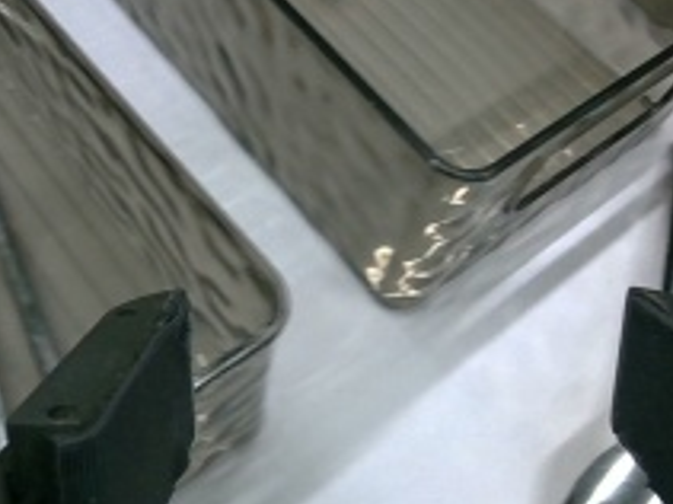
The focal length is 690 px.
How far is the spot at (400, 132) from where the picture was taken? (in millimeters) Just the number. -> 163
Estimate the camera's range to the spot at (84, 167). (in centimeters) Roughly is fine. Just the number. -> 22
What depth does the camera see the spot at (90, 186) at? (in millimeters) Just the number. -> 228
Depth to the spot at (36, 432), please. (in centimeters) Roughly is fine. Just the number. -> 7
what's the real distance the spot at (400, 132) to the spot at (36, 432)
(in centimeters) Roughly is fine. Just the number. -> 12
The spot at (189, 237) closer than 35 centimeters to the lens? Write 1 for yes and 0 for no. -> 1
